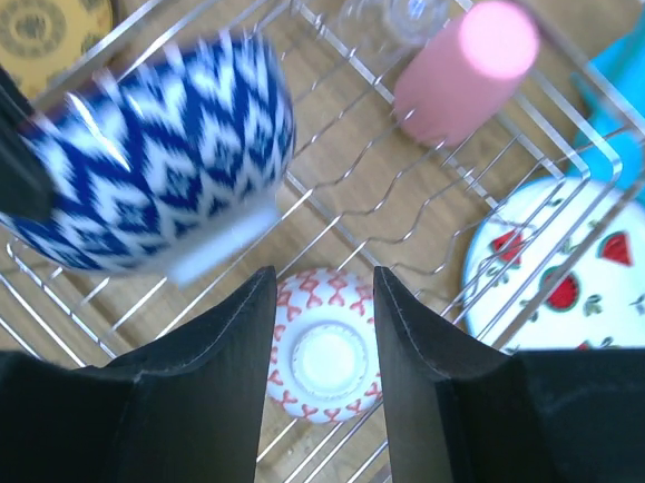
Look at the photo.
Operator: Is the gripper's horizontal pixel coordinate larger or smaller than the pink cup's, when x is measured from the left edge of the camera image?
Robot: smaller
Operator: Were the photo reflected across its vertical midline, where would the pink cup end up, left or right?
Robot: left
